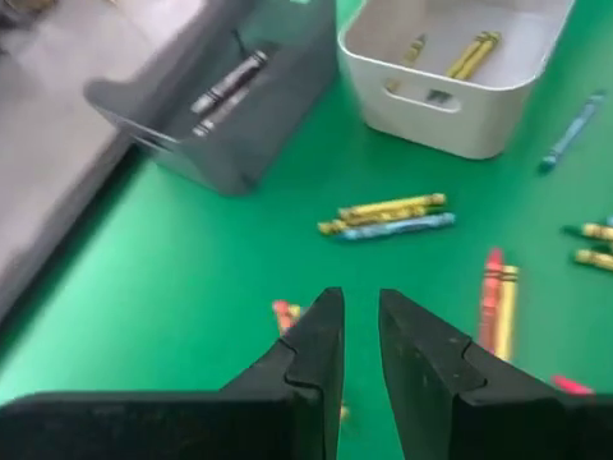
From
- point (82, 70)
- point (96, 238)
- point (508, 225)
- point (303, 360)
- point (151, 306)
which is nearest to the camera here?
point (303, 360)

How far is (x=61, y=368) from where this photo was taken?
0.31 m

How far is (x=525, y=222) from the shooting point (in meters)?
0.28

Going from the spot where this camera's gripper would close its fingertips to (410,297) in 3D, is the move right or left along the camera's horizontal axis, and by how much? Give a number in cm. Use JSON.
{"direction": "right", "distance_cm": 5.6}

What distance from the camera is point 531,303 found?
0.26 m

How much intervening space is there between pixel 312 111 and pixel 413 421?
0.34 metres

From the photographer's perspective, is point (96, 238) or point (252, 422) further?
point (96, 238)

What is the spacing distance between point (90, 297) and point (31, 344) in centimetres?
5.4

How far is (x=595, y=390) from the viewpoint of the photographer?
0.23 meters

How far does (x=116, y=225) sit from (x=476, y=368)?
14.13 inches

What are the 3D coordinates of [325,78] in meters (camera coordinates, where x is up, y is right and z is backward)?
(0.138, 0.017, -0.377)

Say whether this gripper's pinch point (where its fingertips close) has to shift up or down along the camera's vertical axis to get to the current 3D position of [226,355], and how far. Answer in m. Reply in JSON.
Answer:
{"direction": "down", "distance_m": 0.067}

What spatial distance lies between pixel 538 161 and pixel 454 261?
0.347ft

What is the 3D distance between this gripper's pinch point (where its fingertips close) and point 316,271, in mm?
195

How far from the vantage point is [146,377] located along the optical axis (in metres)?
0.29

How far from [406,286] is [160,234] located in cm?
20.6

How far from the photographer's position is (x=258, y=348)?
0.937ft

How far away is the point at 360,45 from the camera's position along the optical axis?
321mm

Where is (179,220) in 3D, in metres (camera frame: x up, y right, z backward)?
(0.008, -0.107, -0.354)

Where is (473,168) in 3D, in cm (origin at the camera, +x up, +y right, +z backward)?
(4.8, 12.9, -31.5)

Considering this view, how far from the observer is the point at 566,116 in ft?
1.04

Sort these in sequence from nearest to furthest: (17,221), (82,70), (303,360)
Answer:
1. (303,360)
2. (17,221)
3. (82,70)

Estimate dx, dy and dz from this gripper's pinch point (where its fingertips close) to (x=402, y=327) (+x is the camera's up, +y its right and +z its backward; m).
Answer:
(0.001, 0.004, 0.028)

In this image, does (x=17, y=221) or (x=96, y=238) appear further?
(x=17, y=221)

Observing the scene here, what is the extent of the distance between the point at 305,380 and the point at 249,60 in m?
0.41

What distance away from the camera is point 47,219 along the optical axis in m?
0.37

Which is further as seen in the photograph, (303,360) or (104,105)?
(104,105)
